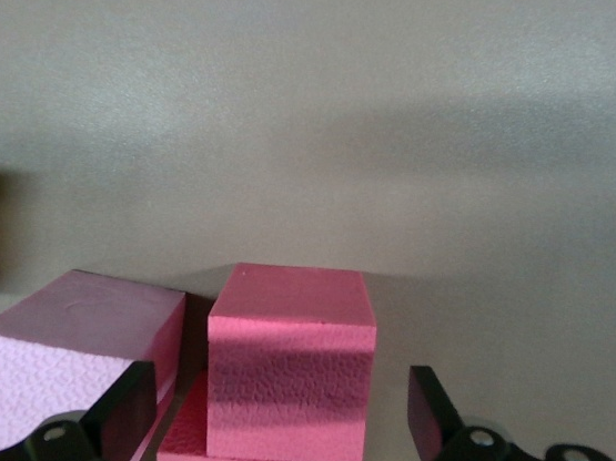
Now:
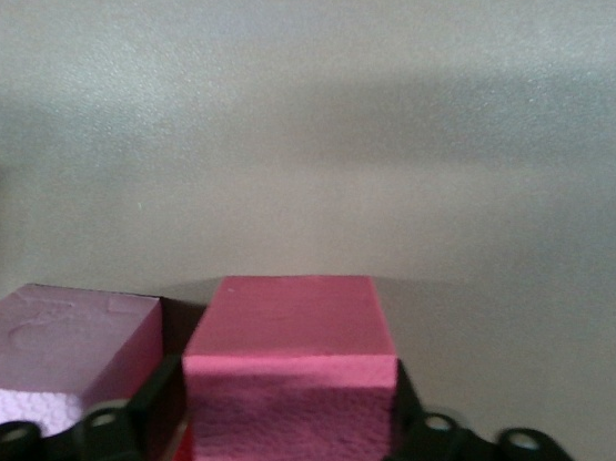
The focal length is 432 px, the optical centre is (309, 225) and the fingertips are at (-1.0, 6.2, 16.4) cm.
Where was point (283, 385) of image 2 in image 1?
[286, 345]
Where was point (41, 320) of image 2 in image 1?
[90, 301]
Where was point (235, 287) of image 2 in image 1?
[247, 271]
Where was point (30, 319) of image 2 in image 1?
[81, 299]
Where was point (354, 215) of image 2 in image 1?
[352, 219]
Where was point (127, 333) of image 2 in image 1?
[163, 317]
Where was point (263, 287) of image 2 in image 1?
[270, 273]
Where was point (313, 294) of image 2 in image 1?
[312, 281]
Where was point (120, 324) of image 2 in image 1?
[156, 310]
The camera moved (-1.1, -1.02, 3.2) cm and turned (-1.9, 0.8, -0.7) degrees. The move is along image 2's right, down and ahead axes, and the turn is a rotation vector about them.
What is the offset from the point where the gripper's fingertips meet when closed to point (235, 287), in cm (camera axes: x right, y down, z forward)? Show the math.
Same point in image 1: (247, 271)
Lens distortion: small
With the camera's turn undone = (247, 271) rotated by (1.9, -0.8, 0.7) degrees = (241, 256)
Shift in y = 256 − 287 = -31 px
Pixels from centre = 256 − 225 = 31 px
Depth = (focal length × move down − pixels from centre × move ahead) ÷ shift = (432 × (-1.02) − 31 × 3.2) ÷ (-31) = (-440.64 − 99.2) ÷ (-31) = -539.84 ÷ (-31) = 17.4 cm
Right of the camera = (x − centre x) × depth ÷ focal length = (235 − 309) × 17.4 ÷ 432 = -3.0 cm
Down from the camera = (y − centre y) × depth ÷ focal length = (287 − 225) × 17.4 ÷ 432 = 2.5 cm
Offset = (right, down, depth) − fingertips = (-3.0, 2.5, 17.4) − (-1.0, 6.2, 16.4) = (-2.0, -3.7, 1.0) cm
If I closed now, would that point be between the fingertips? no
